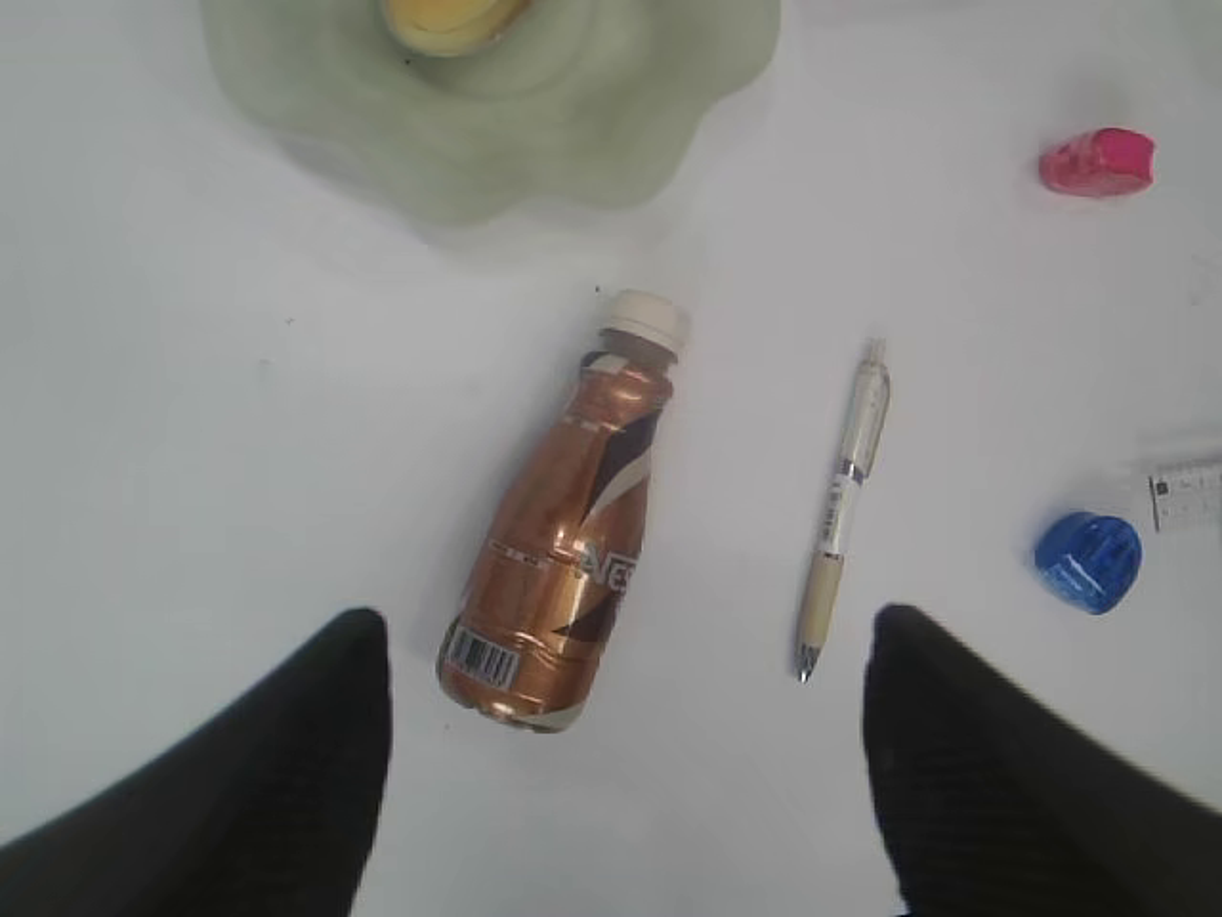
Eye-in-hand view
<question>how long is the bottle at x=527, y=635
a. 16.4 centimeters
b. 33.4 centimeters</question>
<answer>a</answer>
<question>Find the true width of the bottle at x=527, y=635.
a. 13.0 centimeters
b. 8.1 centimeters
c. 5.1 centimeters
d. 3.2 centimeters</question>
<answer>c</answer>
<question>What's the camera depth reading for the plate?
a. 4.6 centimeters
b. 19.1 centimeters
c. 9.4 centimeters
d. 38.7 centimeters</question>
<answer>d</answer>
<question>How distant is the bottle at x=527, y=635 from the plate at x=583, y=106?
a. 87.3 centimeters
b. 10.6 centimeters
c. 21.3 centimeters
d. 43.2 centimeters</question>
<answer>c</answer>
